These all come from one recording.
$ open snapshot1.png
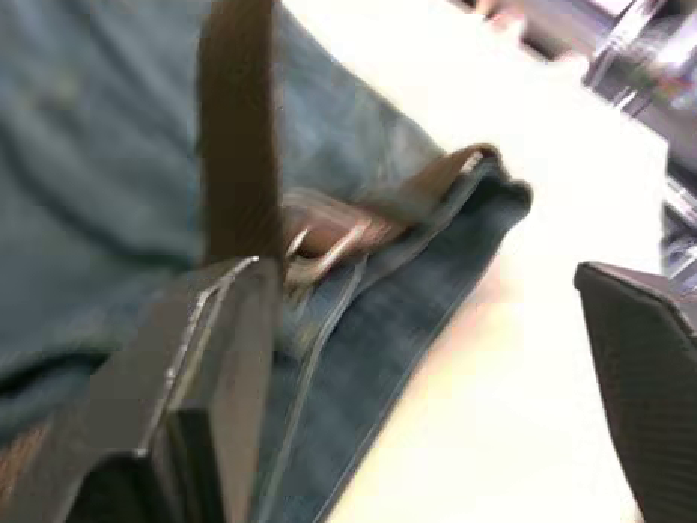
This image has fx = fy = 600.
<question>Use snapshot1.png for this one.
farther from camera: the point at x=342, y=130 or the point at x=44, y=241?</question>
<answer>Measured from the camera, the farther of the point at x=342, y=130 and the point at x=44, y=241 is the point at x=342, y=130.</answer>
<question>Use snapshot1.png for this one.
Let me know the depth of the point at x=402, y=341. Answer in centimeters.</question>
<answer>The depth of the point at x=402, y=341 is 26.6 cm.</answer>
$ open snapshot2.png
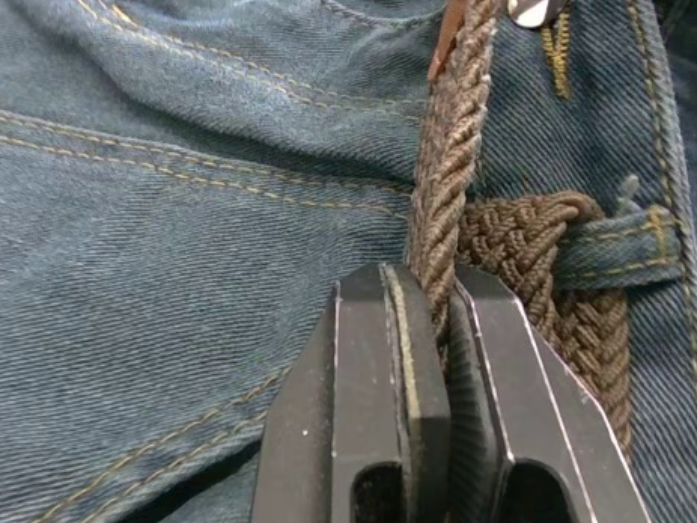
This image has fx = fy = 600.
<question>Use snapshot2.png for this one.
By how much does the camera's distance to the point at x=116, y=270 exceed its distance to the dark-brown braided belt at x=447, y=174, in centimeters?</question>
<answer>The extra depth of the point at x=116, y=270 over the dark-brown braided belt at x=447, y=174 is 5.6 cm.</answer>
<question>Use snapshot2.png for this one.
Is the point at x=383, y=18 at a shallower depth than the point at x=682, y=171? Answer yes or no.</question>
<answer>no</answer>
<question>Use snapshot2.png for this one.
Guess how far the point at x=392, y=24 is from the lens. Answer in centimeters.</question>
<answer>The camera's distance to the point at x=392, y=24 comes out to 18.2 cm.</answer>
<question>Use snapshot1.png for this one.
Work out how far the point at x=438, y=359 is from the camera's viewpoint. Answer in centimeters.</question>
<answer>Seen from the camera, the point at x=438, y=359 lies at a depth of 28.4 cm.</answer>
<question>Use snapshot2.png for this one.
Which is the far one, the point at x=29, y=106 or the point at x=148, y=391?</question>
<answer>Of the point at x=29, y=106 and the point at x=148, y=391, the one farther from the camera is the point at x=29, y=106.</answer>
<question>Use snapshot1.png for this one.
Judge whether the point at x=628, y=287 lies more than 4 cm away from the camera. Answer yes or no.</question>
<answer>yes</answer>
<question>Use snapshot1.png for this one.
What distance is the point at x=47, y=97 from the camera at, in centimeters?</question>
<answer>The estimated depth of the point at x=47, y=97 from the camera is 28.1 cm.</answer>
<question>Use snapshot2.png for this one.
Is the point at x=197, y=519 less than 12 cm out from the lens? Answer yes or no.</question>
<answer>yes</answer>
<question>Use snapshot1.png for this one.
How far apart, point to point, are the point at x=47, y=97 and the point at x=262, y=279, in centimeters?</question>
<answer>distance from the point at x=47, y=97 to the point at x=262, y=279 is roughly 24.4 cm</answer>
